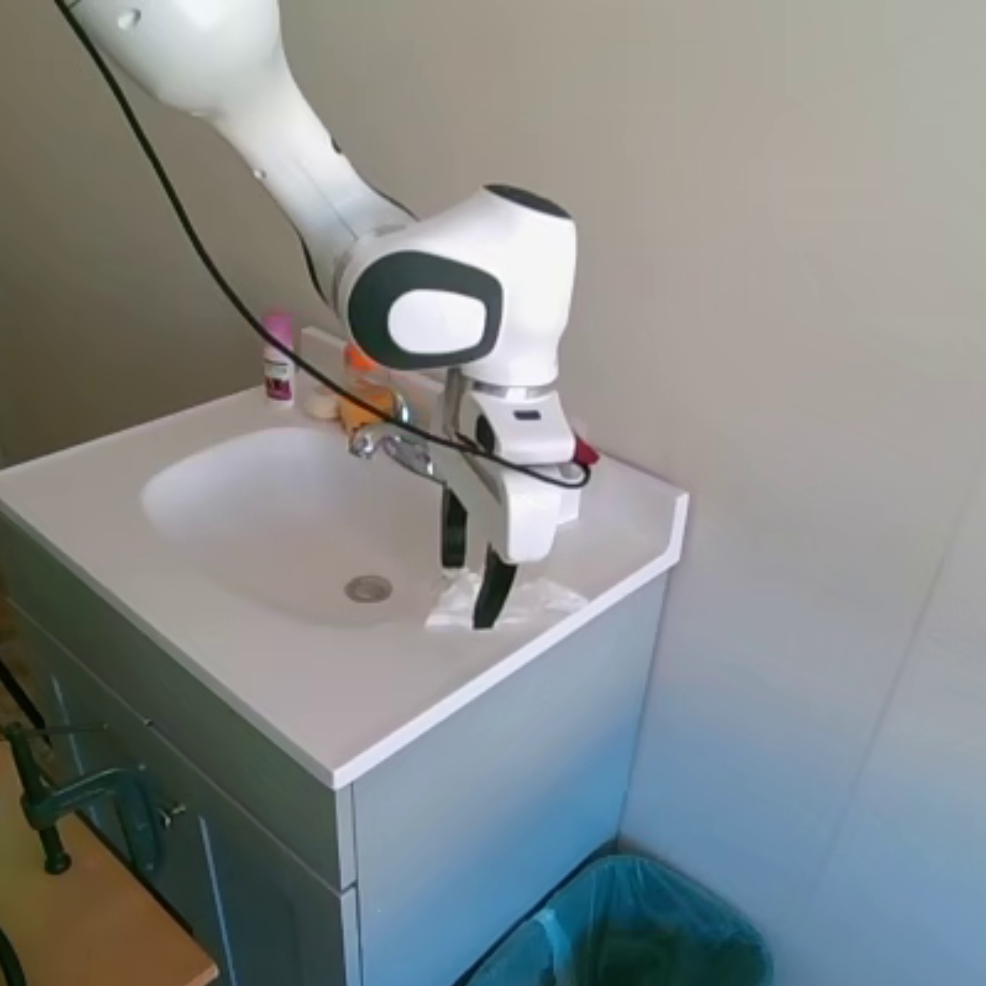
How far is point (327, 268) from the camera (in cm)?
72.7
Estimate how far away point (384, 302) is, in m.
0.659
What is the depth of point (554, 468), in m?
0.736
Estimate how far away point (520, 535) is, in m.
0.738
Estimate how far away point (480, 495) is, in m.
0.785
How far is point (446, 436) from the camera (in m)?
0.851
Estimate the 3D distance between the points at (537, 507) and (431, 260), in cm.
19.3
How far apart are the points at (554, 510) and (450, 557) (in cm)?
18.3
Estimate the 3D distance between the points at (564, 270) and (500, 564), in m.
0.235
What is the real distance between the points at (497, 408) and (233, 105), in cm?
26.8
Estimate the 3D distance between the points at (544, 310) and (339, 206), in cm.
17.8
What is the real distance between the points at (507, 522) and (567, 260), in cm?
19.4
